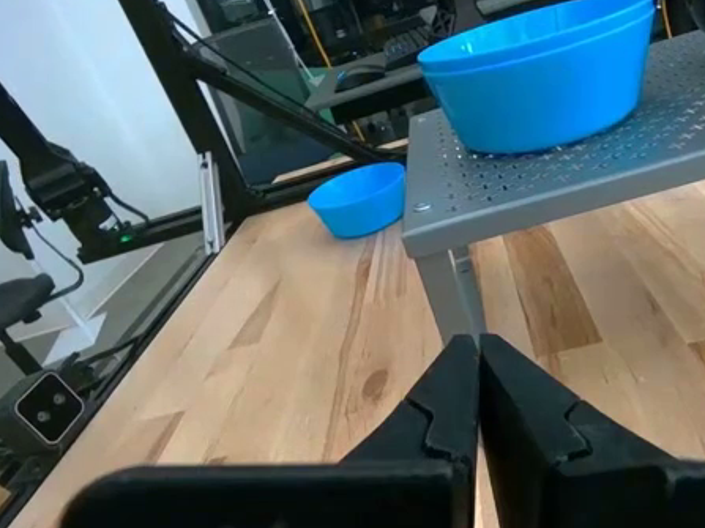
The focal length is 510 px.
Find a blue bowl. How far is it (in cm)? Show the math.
Location: (529, 103)
Edge pixels: (448, 118), (643, 67)
Size in the image = sqrt((643 - 448)^2 + (118 - 67)^2) = 202 px
Physical size ≈ 9.7 cm
Depth = focal length * physical size / size in the image = 510 * 9.7 / 202 = 24.5 cm
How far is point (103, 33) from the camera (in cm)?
247.5
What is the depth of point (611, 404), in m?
0.28
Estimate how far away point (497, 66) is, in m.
0.22
